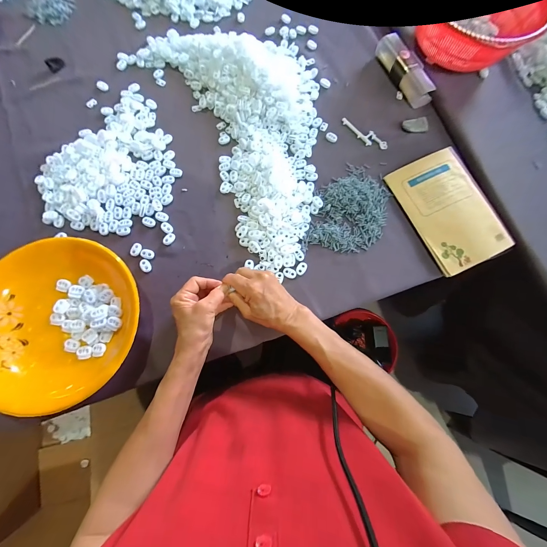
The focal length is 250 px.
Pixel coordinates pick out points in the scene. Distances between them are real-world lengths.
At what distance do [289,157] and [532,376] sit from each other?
0.618 metres

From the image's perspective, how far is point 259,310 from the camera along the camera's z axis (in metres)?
0.342

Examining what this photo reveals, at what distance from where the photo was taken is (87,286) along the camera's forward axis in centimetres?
39.5

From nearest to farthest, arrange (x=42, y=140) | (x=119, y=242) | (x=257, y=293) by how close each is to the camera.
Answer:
(x=257, y=293) < (x=119, y=242) < (x=42, y=140)

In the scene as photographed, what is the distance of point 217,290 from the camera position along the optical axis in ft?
1.180

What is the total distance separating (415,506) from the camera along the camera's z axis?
20.7 cm

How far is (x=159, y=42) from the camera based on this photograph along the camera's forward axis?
0.521 m

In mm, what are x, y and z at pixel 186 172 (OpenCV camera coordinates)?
(-160, -185, 455)

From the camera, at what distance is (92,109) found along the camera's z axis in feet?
1.595

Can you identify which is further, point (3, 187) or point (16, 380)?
point (3, 187)

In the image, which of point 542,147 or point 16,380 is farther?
point 542,147

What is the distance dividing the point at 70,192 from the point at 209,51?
38.1 cm

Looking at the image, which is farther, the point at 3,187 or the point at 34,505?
the point at 34,505

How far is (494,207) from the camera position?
44.5 centimetres

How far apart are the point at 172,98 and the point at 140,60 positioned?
117 millimetres

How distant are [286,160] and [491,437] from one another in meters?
0.759

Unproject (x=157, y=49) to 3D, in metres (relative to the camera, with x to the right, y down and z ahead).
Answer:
(-0.240, -0.462, 0.514)

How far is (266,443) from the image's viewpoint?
0.277 m

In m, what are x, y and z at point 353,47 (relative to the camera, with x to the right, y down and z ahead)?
(0.176, -0.499, 0.549)

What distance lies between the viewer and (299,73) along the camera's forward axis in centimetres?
51.1

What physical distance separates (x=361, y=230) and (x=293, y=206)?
0.417ft

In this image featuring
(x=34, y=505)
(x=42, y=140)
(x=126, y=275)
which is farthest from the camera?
(x=34, y=505)

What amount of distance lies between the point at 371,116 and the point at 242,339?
499 mm
